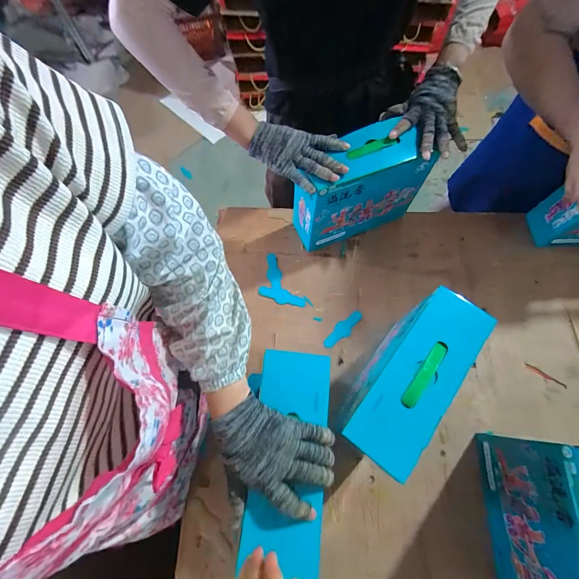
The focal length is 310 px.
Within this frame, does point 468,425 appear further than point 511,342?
No

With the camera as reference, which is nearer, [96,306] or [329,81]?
[96,306]

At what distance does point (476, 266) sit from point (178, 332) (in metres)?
0.693

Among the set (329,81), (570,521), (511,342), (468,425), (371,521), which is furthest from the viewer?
(329,81)

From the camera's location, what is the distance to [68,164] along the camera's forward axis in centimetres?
19.9

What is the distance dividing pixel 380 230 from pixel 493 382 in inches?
16.28

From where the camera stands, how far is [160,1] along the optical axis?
411 millimetres

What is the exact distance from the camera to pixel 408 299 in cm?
70.4

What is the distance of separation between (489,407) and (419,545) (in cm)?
28.8

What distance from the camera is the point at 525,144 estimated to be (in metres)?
0.826

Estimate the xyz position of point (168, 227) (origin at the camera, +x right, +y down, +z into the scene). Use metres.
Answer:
(-0.111, -0.057, 0.282)

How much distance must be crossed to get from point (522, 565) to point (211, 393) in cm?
55.5

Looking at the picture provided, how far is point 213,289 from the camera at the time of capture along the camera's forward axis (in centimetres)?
34.2

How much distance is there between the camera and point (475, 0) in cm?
56.1

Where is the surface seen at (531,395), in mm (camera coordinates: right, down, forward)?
(497, 219, 633)

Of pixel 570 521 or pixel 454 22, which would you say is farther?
pixel 454 22

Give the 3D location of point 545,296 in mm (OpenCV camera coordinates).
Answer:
(590, 16, 710)

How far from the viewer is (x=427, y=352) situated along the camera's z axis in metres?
0.434

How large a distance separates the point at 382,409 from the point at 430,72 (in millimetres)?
622

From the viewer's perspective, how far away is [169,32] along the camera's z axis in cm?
43.8

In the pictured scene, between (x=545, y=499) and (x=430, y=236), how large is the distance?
539 millimetres

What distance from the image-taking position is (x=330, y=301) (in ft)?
2.278

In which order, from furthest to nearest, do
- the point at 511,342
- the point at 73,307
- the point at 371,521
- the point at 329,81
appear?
the point at 329,81, the point at 511,342, the point at 371,521, the point at 73,307
